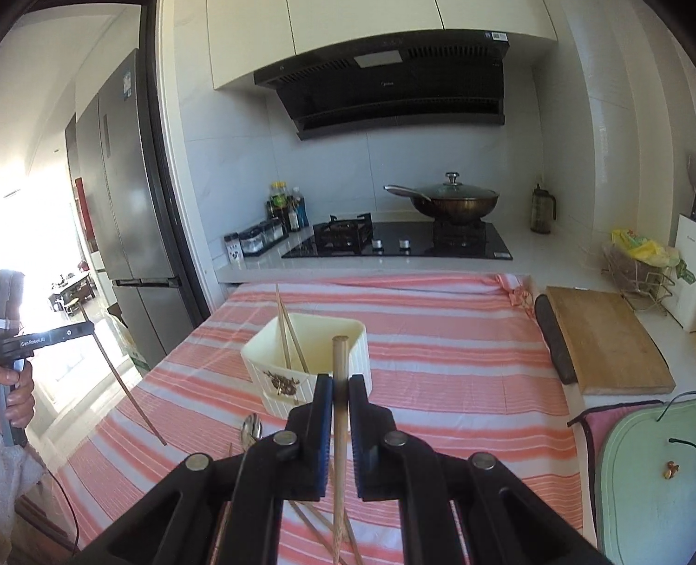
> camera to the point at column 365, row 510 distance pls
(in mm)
Estimated at 262 mm.
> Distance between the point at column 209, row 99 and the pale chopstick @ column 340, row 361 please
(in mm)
About 1209 mm apart.
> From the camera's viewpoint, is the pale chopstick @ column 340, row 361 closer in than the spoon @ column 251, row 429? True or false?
true
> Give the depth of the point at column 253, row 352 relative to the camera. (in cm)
Maybe 41.2 cm.
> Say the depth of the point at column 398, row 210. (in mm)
1287 mm.
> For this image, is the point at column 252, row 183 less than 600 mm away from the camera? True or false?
false
